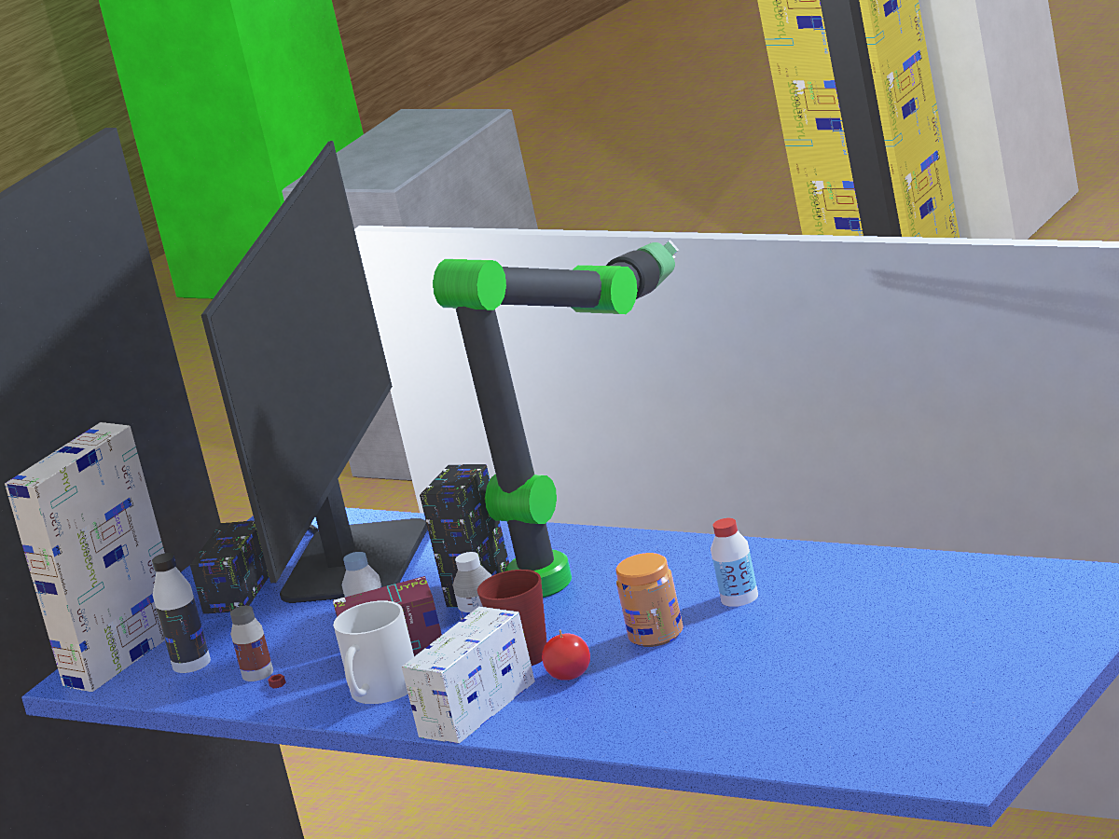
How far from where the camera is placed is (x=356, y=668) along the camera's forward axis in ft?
15.615

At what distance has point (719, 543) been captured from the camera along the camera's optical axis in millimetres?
4793

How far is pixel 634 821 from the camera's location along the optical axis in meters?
5.613

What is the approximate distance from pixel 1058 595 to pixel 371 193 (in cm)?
234.6

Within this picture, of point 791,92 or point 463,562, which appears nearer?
point 463,562

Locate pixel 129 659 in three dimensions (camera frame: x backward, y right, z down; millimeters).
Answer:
(-5025, -577, 322)

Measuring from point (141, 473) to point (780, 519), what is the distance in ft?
3.175

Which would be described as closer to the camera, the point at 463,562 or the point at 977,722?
the point at 977,722

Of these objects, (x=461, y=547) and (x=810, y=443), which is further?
(x=810, y=443)

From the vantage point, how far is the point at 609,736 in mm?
4560

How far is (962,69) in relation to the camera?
23.923ft

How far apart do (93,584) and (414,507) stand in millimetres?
1930

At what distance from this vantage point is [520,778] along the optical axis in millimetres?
5811

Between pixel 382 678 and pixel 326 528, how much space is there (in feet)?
1.416

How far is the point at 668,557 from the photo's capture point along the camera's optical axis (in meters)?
4.993

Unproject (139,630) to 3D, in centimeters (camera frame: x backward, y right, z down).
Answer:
(-503.6, -56.5, 28.4)

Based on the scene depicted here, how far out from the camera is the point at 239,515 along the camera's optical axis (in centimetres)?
698.8
